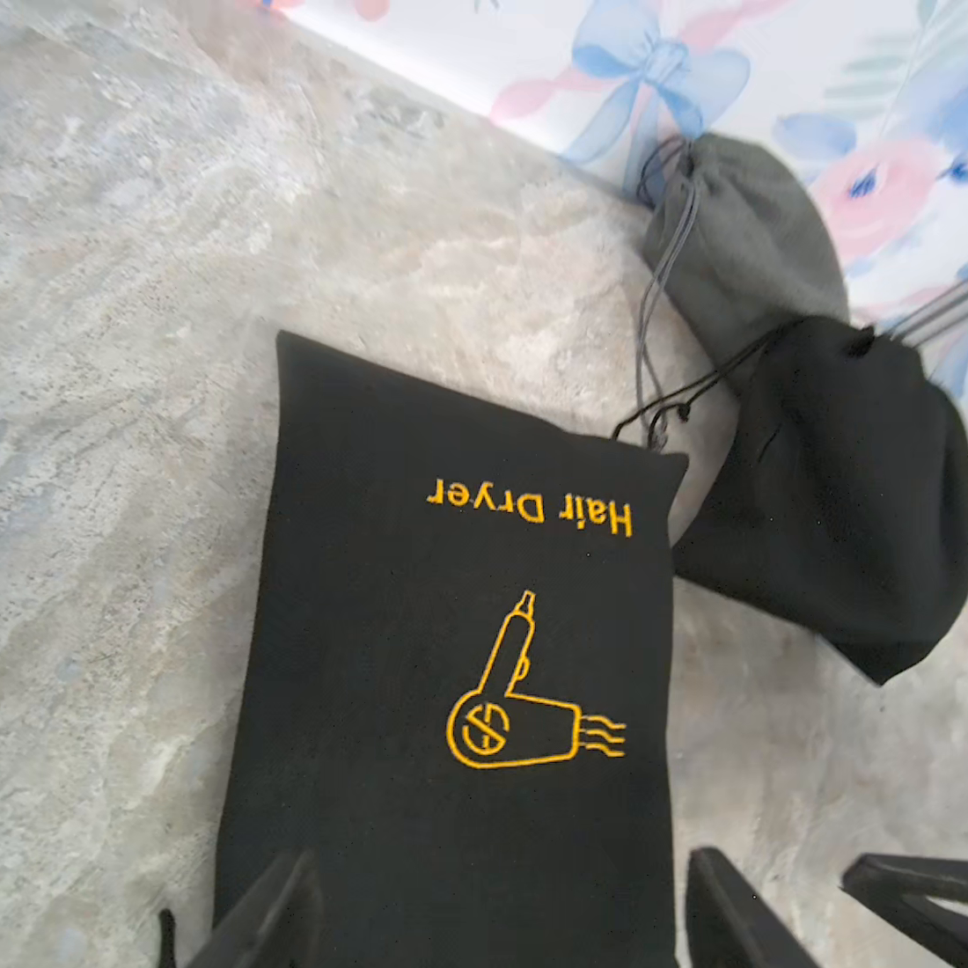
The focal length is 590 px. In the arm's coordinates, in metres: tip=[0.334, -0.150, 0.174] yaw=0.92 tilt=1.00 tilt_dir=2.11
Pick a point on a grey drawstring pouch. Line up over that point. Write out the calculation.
Grey drawstring pouch: pixel (742, 238)
Going straight down, the gripper lands at: (290, 844)
Error right in the image ~ 0.230 m
Error up in the image ~ 0.345 m
Image right, in the arm's axes = (cos(yaw), sin(yaw)) = (cos(0.92), sin(0.92)) = (0.606, 0.796)
Image up, in the arm's axes = (-sin(yaw), cos(yaw)) = (-0.796, 0.606)
Move = error right * image right + error up * image up = 0.230 * (0.606, 0.796) + 0.345 * (-0.796, 0.606) = (-0.135, 0.392) m
New position = tip + move = (0.334, -0.150) + (-0.135, 0.392) = (0.199, 0.242) m
Distance to move = sqrt((-0.135)**2 + 0.392**2) = 0.415 m
Lined up before moving (within 0.02 m)? 0.415 >= 0.02, so no
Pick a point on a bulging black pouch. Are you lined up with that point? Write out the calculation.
Bulging black pouch: pixel (852, 494)
Going straight down, the gripper lands at: (290, 844)
Error right in the image ~ 0.269 m
Error up in the image ~ 0.167 m
Image right, in the arm's axes = (cos(yaw), sin(yaw)) = (cos(0.92), sin(0.92)) = (0.606, 0.796)
Image up, in the arm's axes = (-sin(yaw), cos(yaw)) = (-0.796, 0.606)
Move = error right * image right + error up * image up = 0.269 * (0.606, 0.796) + 0.167 * (-0.796, 0.606) = (0.030, 0.315) m
New position = tip + move = (0.334, -0.150) + (0.030, 0.315) = (0.364, 0.165) m
Distance to move = sqrt(0.030**2 + 0.315**2) = 0.316 m
Lined up (within 0.02 m)? 0.316 >= 0.02, so no
